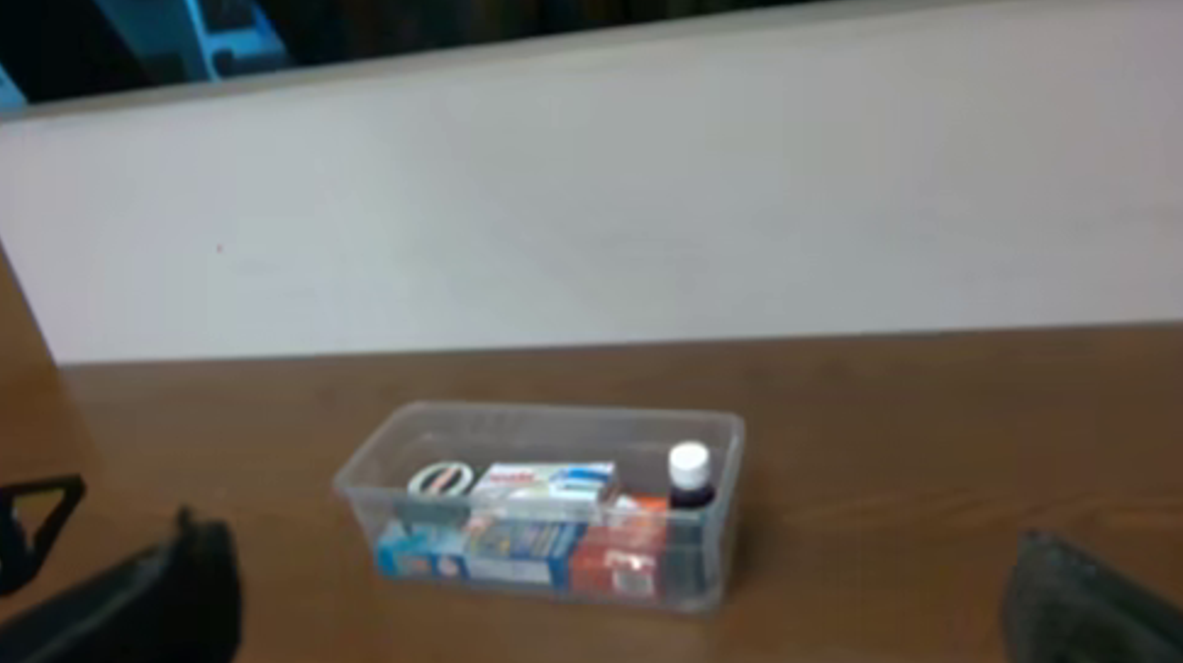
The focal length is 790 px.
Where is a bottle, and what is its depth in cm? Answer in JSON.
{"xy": [689, 457], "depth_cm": 57.9}
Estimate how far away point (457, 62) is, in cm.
91.0
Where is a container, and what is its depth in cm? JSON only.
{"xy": [635, 554], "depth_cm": 57.9}
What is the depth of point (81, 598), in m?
0.072
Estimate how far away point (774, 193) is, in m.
0.890
